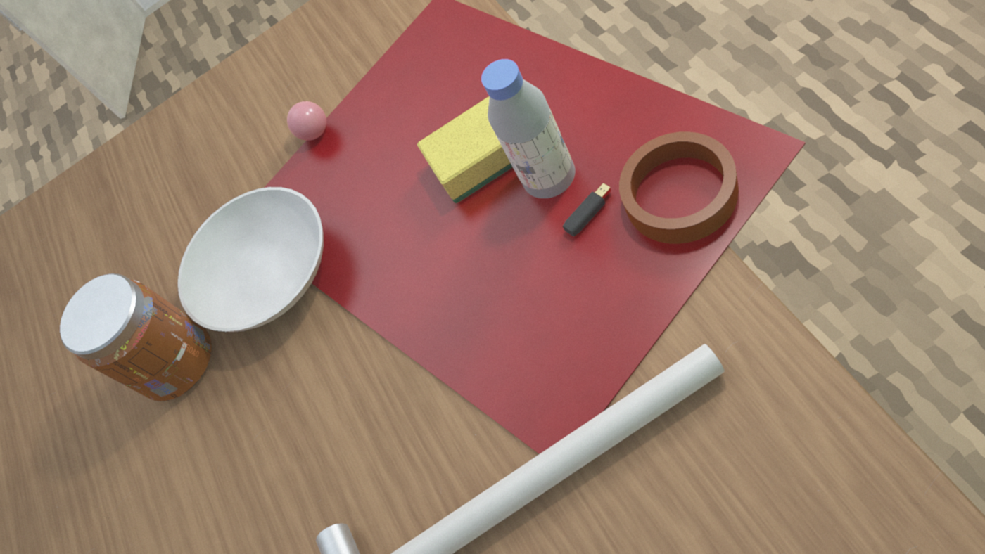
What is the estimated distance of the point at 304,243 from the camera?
33.25 inches

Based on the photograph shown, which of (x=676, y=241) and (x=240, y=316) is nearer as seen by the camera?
(x=676, y=241)

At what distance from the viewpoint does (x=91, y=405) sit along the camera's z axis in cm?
84.8

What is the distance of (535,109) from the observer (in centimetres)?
69.7

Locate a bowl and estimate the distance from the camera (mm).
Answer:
[251, 260], 859 mm

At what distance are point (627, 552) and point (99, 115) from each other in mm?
2087

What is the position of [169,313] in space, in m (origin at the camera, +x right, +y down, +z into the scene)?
(-0.287, 0.032, 0.776)

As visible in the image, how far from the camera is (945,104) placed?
1.495 metres

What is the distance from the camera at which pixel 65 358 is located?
0.889 metres

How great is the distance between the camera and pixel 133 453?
804 mm

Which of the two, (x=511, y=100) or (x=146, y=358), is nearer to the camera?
(x=511, y=100)

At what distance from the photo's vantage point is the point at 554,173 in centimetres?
75.6

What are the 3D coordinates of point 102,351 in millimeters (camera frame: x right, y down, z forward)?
(-325, 62, 728)

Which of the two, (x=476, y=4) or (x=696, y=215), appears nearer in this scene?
(x=696, y=215)

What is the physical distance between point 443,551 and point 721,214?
1.112 ft

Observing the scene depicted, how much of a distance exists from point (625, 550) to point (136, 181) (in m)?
0.685

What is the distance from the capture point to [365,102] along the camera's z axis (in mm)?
918

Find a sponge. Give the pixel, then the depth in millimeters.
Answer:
[466, 152], 792 millimeters

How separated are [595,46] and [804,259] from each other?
657mm
